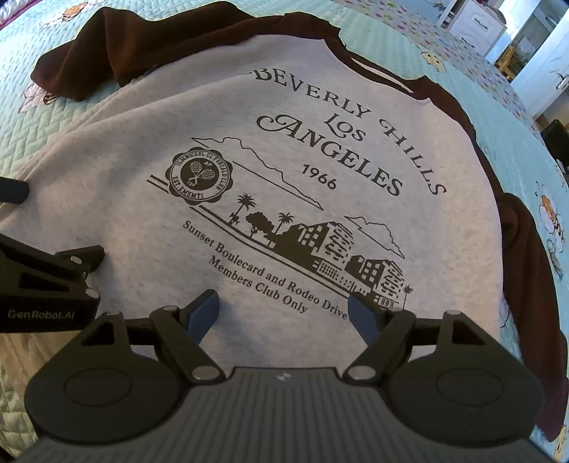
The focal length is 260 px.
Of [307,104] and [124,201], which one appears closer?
[124,201]

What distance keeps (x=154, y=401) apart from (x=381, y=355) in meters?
0.06

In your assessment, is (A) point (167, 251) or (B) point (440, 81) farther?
(B) point (440, 81)

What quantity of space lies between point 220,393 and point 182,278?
110 millimetres

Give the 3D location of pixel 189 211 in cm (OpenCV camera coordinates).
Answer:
(-6.2, -1.3, 16.3)

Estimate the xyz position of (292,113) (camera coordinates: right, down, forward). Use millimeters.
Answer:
(6, -106, 222)

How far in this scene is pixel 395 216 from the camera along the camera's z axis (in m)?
0.20

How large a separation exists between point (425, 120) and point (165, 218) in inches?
12.05

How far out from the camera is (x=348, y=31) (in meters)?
0.39

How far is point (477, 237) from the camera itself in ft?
0.60

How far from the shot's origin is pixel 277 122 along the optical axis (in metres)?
0.21

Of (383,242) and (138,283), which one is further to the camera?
(383,242)

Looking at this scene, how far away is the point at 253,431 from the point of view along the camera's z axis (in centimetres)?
3.9

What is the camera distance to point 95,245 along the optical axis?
142 millimetres

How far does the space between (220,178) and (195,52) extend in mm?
137

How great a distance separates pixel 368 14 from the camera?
53.5cm

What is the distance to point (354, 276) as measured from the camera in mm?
171

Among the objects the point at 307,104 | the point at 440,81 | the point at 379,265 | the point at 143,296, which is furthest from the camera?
the point at 440,81

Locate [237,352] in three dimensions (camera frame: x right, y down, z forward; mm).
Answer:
(-28, 69, 138)

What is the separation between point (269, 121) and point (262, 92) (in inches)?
1.27

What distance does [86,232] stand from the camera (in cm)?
14.2

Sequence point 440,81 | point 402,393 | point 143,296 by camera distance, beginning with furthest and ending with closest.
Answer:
point 440,81
point 143,296
point 402,393

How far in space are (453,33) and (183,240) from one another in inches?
95.05
